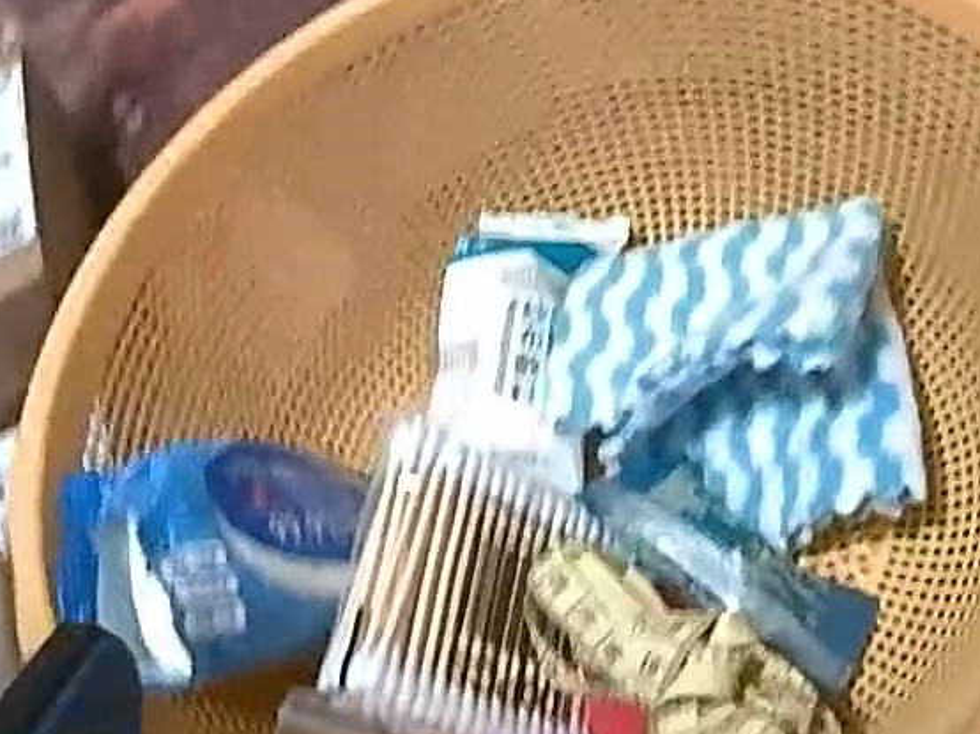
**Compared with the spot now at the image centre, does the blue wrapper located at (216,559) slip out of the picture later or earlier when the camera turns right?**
earlier

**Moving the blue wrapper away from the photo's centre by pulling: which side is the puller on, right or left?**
left

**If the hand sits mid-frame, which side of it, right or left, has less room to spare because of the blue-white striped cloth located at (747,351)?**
right

